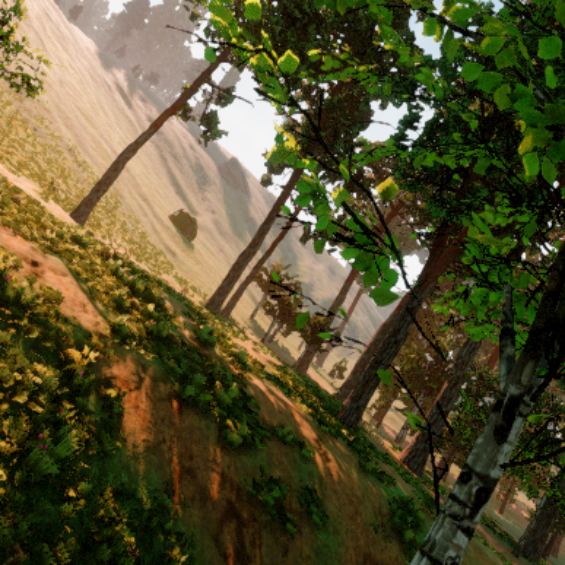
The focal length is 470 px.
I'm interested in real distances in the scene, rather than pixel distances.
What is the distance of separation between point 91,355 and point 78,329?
3.89ft

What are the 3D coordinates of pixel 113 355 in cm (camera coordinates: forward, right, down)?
(878, -322, 134)

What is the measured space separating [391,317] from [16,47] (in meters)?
28.4

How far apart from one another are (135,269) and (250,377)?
20.5 feet

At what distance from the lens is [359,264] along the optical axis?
16.6 ft

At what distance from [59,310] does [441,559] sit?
721cm

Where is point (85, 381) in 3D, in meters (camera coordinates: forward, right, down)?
(7.34, -3.13, 1.54)

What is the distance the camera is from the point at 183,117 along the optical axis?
25.8m

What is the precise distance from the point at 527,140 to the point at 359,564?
33.8 ft

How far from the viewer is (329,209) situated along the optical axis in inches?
210

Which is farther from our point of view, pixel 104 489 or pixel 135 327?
pixel 135 327

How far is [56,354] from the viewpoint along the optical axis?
757cm

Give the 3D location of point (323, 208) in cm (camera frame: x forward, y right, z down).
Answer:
(536, 45, -88)

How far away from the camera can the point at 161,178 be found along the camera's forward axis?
76.9 meters

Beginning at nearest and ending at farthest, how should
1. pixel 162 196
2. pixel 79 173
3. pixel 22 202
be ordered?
pixel 22 202
pixel 79 173
pixel 162 196

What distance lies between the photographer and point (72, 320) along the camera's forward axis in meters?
8.65

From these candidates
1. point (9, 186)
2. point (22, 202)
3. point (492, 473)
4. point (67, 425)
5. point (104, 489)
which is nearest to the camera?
point (492, 473)

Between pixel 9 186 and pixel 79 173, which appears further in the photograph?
pixel 79 173

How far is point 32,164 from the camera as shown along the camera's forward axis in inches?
1014

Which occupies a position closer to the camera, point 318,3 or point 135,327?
point 318,3

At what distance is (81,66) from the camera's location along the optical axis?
236 ft

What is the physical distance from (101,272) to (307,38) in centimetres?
1957

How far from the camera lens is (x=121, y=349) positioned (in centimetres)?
936
